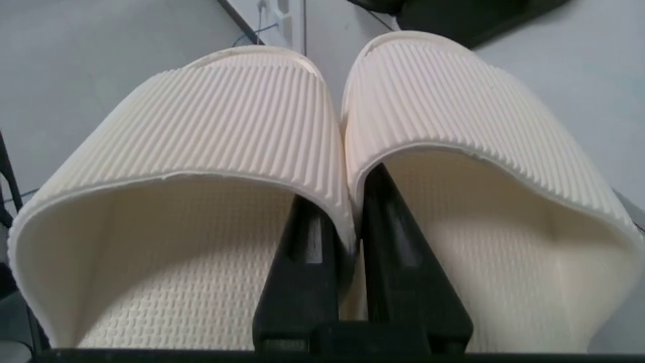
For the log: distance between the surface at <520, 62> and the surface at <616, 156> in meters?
approx. 0.127m
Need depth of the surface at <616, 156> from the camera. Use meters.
approx. 0.257m
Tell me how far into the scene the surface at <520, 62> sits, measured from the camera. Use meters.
approx. 0.328m
